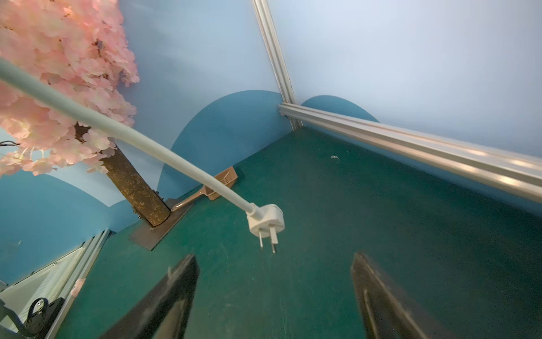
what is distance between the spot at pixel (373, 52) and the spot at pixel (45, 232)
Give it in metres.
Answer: 0.980 m
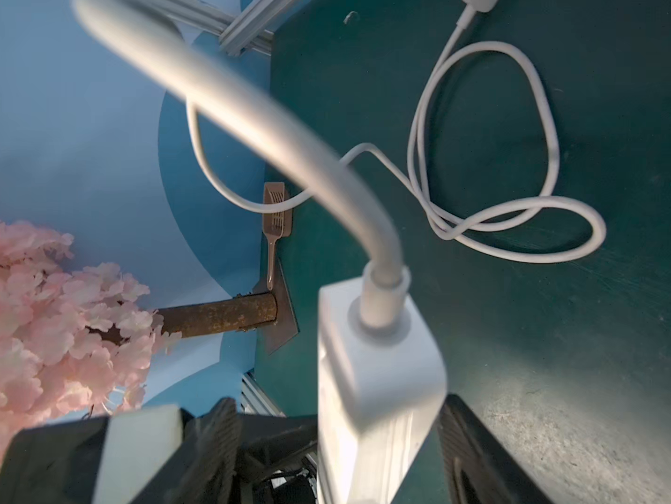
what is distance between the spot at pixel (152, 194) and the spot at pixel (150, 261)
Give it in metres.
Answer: 0.124 m
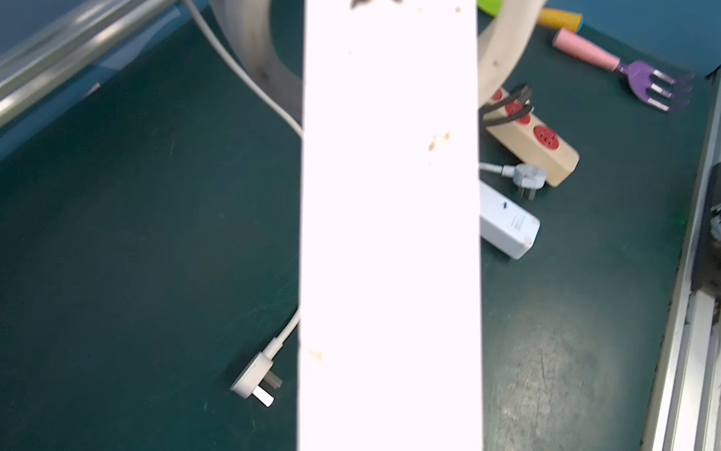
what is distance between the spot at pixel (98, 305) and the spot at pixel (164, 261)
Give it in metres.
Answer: 0.064 m
